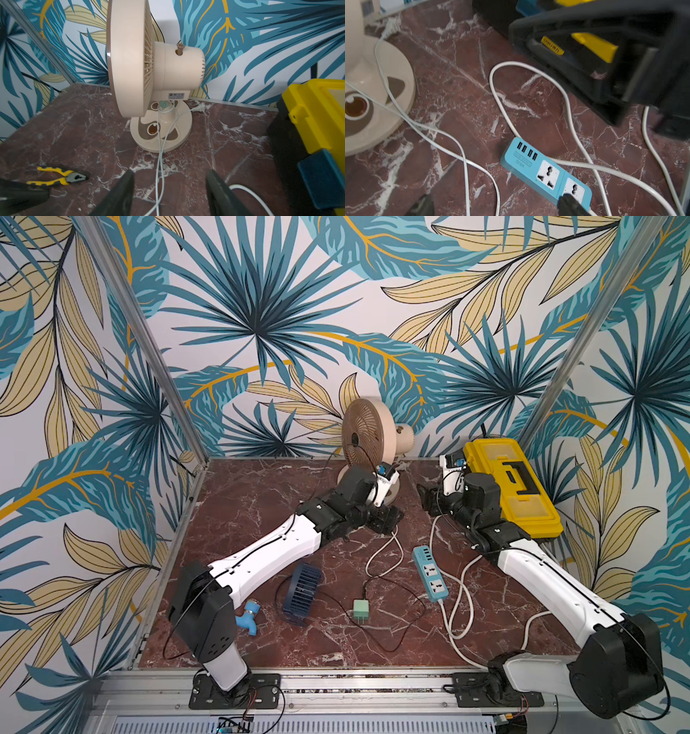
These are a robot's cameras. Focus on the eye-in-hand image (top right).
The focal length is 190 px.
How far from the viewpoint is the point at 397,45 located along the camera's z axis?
36.2cm

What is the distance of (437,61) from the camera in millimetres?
380

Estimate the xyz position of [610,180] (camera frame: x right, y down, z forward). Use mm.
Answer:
(181, 133, 405)

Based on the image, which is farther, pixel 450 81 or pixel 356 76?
pixel 450 81

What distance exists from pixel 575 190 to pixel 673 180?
0.264m

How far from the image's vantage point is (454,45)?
16.12 inches

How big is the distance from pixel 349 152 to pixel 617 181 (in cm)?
47.7

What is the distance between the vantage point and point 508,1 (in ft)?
1.251

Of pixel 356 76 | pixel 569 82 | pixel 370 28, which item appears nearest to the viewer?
pixel 569 82

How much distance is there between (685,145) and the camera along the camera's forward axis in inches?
20.29

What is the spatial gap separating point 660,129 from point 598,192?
316mm

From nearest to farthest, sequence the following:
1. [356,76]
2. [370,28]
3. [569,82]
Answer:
[569,82]
[356,76]
[370,28]

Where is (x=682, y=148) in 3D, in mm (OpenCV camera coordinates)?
(390, 87, 506)

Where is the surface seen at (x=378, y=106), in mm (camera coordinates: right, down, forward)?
(-231, -1, 283)

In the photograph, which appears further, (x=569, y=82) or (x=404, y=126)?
(x=404, y=126)

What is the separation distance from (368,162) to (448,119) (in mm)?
139

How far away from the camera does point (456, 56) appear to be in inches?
15.73

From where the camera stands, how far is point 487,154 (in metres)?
0.339

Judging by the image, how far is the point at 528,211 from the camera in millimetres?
326

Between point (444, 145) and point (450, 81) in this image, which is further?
point (450, 81)

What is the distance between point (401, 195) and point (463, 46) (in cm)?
30.2

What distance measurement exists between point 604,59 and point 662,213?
309 millimetres

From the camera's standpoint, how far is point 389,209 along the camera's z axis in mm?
260
